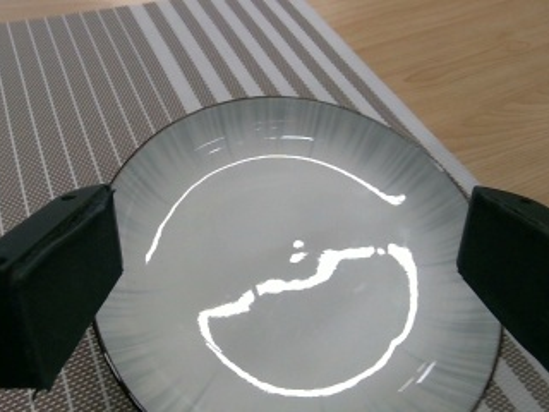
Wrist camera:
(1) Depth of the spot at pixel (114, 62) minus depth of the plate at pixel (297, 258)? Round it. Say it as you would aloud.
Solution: Seven centimetres
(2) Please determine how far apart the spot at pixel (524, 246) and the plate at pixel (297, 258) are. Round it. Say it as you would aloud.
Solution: Twelve centimetres
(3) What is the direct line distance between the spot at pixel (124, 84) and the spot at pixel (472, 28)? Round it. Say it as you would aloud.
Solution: Thirty-two centimetres
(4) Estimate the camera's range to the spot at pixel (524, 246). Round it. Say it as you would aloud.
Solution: Eight centimetres
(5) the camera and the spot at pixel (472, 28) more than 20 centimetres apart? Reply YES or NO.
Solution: YES
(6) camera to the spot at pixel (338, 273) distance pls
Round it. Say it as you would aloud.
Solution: Nineteen centimetres
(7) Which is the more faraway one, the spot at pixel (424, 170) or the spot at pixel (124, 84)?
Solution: The spot at pixel (124, 84)
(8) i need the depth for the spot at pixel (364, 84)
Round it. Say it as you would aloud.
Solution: Twenty-eight centimetres
